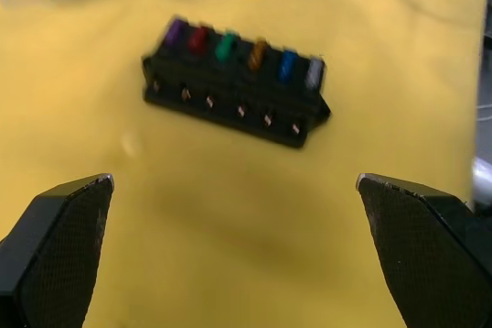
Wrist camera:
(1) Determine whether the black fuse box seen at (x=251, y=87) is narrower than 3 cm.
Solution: no
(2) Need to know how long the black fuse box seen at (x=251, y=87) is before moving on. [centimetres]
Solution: Around 10.7 cm, longest side.
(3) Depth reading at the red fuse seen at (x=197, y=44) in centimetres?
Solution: Around 19.5 cm.
